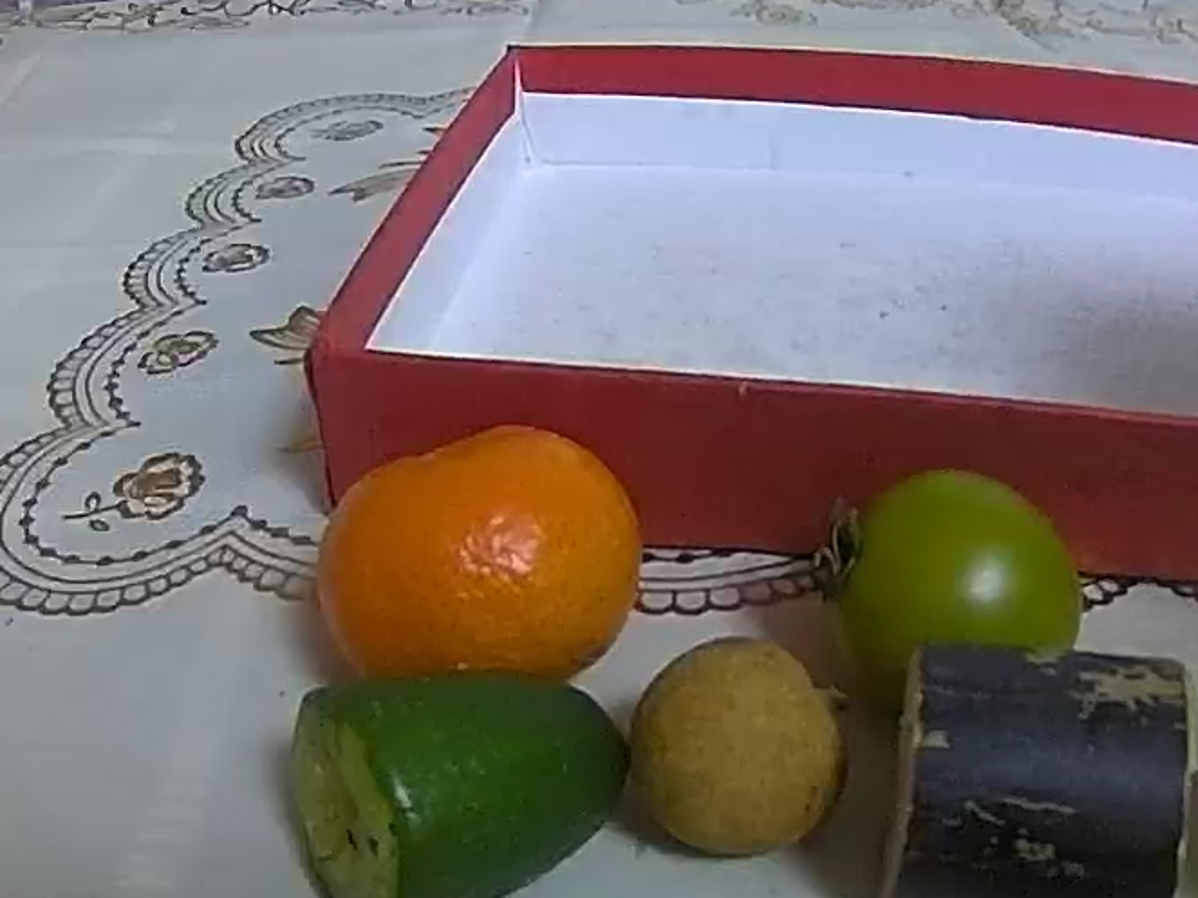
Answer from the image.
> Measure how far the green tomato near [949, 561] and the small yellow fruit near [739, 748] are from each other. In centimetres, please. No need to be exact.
4 cm
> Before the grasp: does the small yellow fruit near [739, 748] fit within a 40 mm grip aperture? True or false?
True
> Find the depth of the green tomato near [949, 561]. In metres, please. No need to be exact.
0.17 m
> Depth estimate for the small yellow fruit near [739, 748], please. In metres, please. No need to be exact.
0.16 m
